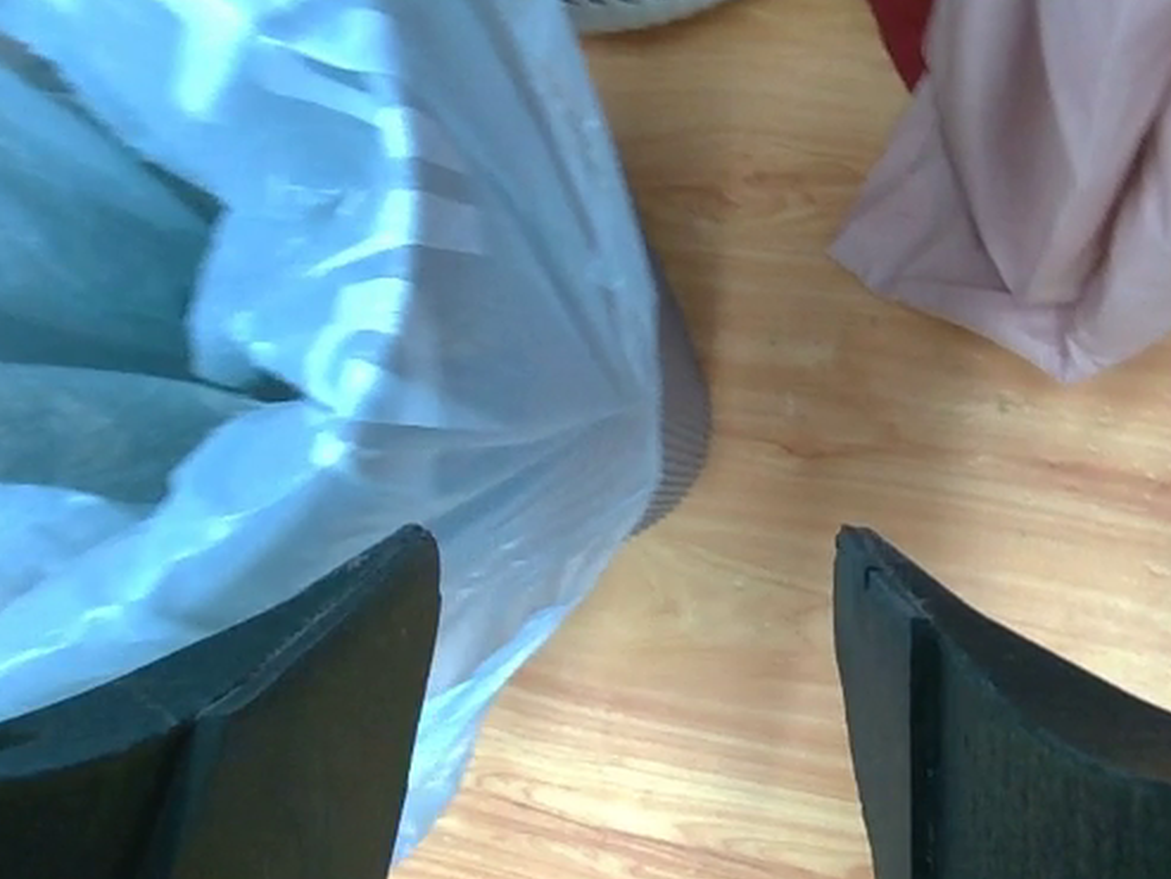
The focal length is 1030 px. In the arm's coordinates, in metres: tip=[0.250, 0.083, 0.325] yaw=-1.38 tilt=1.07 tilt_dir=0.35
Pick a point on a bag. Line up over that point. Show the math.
Bag: pixel (34, 207)
Going straight down, the gripper lands at: (865, 584)
Error right in the picture: about -0.228 m
Error up in the picture: about 0.114 m
Picture right, in the arm's axes = (cos(yaw), sin(yaw)) = (cos(-1.38), sin(-1.38)) = (0.190, -0.982)
Picture up, in the arm's axes = (-sin(yaw), cos(yaw)) = (0.982, 0.190)
Move = error right * picture right + error up * picture up = -0.228 * (0.190, -0.982) + 0.114 * (0.982, 0.190) = (0.069, 0.246) m
Target = tip + move = (0.250, 0.083) + (0.069, 0.246) = (0.319, 0.329) m
Length of the move = sqrt(0.069^2 + 0.246^2) = 0.255 m
Already lined up (within 0.02 m)? 0.255 >= 0.02, so no
